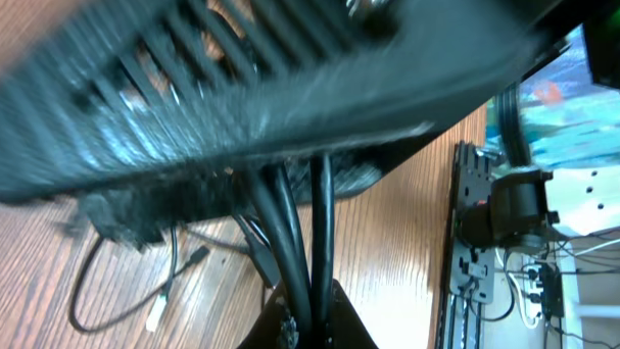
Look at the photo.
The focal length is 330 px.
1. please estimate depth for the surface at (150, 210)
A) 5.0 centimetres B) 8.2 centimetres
B
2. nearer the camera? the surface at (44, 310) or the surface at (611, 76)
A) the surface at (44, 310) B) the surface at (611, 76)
B
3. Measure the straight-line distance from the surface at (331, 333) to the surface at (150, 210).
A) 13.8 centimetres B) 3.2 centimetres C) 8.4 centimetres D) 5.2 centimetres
D
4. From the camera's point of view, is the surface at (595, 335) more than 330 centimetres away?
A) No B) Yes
A
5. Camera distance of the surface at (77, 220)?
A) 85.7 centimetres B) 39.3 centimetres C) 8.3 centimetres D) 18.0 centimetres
B
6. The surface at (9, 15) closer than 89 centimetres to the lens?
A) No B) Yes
B
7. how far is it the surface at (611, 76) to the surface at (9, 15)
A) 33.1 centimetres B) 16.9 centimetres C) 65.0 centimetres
C
